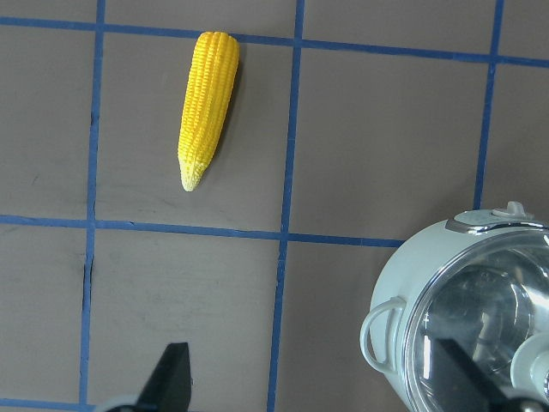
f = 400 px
Q1. I need the actual distance from the pot seen at (398,283) to point (73,332), not the on-screen one.
Options: 15.7 in | 7.3 in
A1. 15.7 in

Q2. I need the actual distance from point (138,392) to the corn seen at (209,103), not the on-screen one.
Options: 30.4 in | 14.7 in
A2. 14.7 in

Q3. I need the actual distance from point (32,146) to point (331,152), not the on-screen one.
Options: 5.2 in | 14.4 in | 3.1 in | 8.7 in
A3. 14.4 in

Q4. I need the actual distance from point (272,268) to point (171,351), not the on-screen one.
Options: 14.3 in | 8.7 in
A4. 14.3 in

